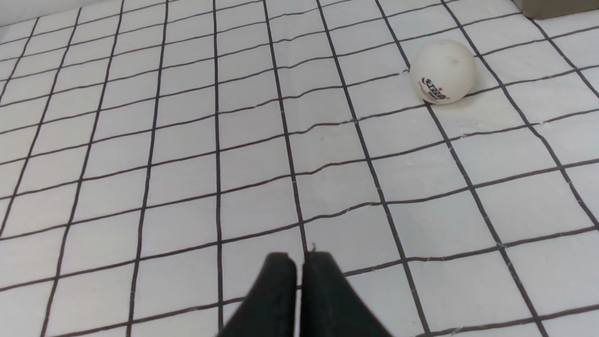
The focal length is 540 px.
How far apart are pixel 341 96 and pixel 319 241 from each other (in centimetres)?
12.3

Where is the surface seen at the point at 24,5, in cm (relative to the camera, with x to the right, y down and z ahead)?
(-28.0, -16.7, 54.1)

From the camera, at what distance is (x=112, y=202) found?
331 millimetres

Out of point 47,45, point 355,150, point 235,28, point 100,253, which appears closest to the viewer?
point 100,253

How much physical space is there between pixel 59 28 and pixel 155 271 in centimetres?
34.0

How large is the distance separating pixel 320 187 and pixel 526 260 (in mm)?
113

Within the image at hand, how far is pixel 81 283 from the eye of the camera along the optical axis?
0.949 feet

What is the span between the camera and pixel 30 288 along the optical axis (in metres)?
0.292

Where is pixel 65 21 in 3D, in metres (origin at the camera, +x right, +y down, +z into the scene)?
(-0.232, -0.146, 0.528)

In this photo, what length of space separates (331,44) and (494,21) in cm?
12.1

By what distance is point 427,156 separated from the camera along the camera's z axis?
1.031 feet

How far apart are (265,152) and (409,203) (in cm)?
9.9

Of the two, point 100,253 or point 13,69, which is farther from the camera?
point 13,69

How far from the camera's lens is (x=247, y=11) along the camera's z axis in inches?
18.87

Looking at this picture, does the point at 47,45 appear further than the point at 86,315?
Yes

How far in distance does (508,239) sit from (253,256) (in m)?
0.128

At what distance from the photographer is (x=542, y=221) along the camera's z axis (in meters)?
0.270

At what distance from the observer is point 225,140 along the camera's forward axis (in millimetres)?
356

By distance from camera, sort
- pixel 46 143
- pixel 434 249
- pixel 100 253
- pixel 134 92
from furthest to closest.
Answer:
pixel 134 92, pixel 46 143, pixel 100 253, pixel 434 249

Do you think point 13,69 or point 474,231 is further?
point 13,69

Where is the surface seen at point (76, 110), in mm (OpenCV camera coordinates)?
(-172, -45, 411)

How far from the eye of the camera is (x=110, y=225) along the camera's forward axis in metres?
0.317

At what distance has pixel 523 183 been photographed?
289 mm
